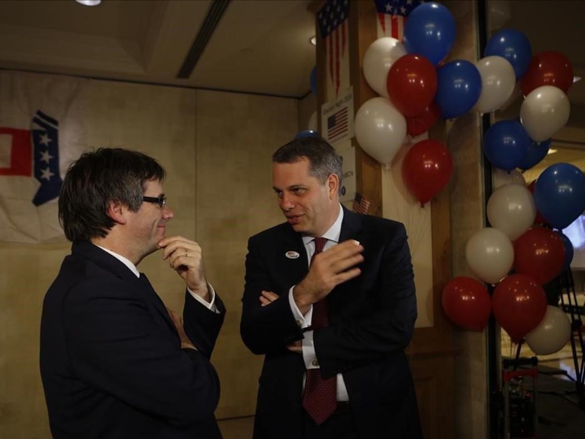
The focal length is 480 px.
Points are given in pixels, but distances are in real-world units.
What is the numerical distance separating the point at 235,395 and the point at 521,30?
4.08m

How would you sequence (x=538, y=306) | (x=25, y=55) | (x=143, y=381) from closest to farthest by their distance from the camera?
(x=143, y=381)
(x=538, y=306)
(x=25, y=55)

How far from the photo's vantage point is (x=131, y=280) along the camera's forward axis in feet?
4.23

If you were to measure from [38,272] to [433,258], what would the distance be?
356 cm

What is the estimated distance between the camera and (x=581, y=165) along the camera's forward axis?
2.46 meters

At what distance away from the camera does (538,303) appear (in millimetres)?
2367

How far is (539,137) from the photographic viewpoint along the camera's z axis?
2.49 m

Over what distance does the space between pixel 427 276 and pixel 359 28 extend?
5.05 ft

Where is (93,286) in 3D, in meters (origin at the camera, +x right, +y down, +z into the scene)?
(-0.48, 0.16, 1.16)

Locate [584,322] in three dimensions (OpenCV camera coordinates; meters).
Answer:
(1.53, 0.54, 2.53)

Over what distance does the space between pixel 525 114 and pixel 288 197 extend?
4.91ft

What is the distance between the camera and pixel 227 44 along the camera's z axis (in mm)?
4045

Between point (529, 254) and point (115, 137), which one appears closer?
point (529, 254)

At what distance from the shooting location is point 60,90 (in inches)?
182

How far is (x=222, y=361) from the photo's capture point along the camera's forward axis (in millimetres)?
4928

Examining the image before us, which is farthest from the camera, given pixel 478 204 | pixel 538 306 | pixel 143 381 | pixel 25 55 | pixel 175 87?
pixel 175 87

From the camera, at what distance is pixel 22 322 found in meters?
4.38

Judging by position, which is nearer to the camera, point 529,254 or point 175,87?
point 529,254

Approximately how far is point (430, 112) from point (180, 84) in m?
3.09

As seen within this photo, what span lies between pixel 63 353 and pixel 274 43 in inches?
137

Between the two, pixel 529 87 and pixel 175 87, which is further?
pixel 175 87

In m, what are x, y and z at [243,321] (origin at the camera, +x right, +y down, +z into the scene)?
(-0.17, 0.36, 1.72)

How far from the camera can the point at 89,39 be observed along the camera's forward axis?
4.41 meters
